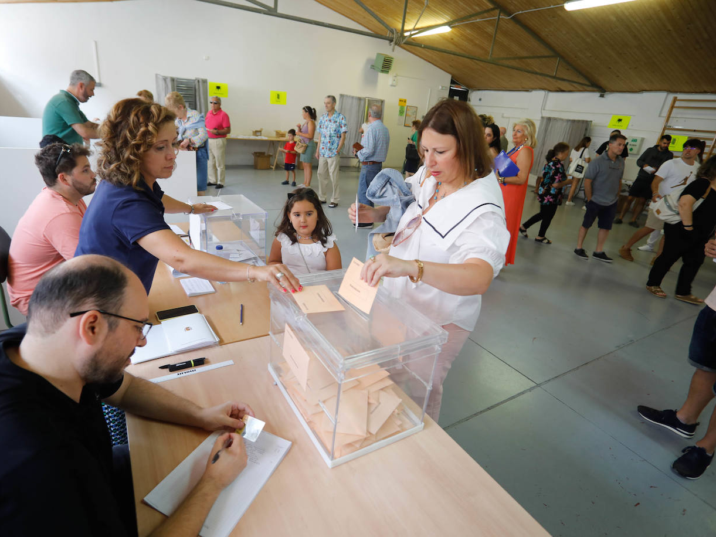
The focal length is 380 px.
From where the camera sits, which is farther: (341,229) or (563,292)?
(341,229)

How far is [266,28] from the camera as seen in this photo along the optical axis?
8340mm

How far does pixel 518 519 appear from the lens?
36.3 inches

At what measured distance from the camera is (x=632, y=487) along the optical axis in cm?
192

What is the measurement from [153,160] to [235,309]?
0.74 meters

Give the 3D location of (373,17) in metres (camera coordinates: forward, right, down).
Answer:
(8.08, 0.32, -5.28)

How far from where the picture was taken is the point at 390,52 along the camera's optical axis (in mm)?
10190

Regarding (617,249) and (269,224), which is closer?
(269,224)

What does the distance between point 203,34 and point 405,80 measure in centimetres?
540

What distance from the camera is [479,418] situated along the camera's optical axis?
228 centimetres

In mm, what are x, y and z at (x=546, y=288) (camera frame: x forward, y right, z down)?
(4185, 2016, 216)

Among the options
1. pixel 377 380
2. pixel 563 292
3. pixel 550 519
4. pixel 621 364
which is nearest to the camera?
pixel 377 380

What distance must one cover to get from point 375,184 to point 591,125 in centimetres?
1053

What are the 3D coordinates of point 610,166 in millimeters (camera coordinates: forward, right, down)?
(4760, 3055, -1242)

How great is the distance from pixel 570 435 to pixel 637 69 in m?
8.80

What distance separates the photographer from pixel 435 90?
11.4 m

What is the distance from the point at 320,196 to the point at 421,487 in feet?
19.6

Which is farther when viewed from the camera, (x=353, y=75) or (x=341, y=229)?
(x=353, y=75)

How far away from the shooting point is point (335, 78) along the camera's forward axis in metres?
9.56

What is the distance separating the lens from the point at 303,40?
8.86 meters

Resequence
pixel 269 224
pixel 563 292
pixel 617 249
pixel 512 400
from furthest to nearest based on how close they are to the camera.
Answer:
pixel 617 249 > pixel 269 224 > pixel 563 292 > pixel 512 400

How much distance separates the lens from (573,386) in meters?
2.65

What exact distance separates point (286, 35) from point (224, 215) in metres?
8.10
